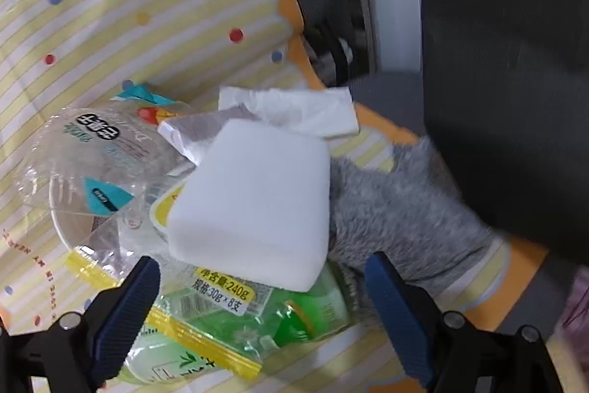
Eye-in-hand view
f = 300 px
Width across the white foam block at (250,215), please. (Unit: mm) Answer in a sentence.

To fit around the white foam block at (250,215), the fingers should spread 69 mm.

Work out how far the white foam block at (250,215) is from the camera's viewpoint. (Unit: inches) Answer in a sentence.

The camera is separated from the white foam block at (250,215) by 5 in.

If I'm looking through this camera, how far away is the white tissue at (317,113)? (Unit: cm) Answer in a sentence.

The white tissue at (317,113) is at a depth of 34 cm.

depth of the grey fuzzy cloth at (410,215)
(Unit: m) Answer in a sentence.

The distance between the lens and the grey fuzzy cloth at (410,215) is 0.17 m.

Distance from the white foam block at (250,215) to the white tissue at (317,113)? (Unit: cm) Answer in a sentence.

The white tissue at (317,113) and the white foam block at (250,215) sit about 24 cm from each other.

